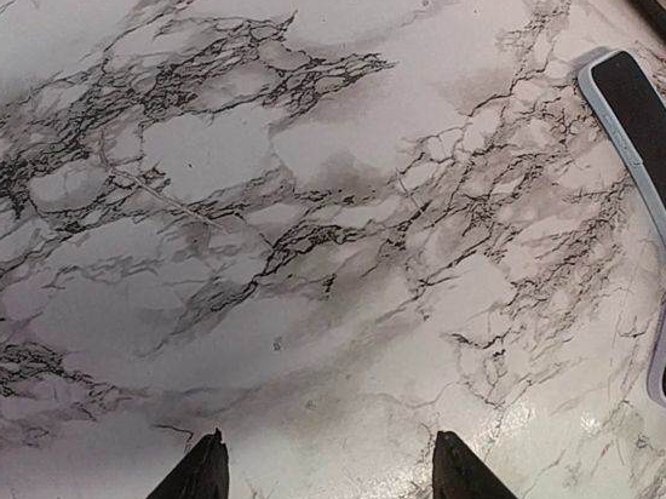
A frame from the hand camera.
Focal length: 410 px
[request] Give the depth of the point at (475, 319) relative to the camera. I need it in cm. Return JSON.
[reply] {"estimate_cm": 17.4}
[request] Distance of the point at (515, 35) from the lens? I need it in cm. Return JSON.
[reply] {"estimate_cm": 21.2}
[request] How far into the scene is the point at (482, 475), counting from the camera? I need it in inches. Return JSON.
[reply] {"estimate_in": 2.8}
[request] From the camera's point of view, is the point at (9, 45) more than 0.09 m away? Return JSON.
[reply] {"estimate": true}
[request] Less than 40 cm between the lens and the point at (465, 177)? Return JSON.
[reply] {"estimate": true}
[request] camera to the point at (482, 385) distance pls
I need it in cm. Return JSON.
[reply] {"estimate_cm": 16.9}
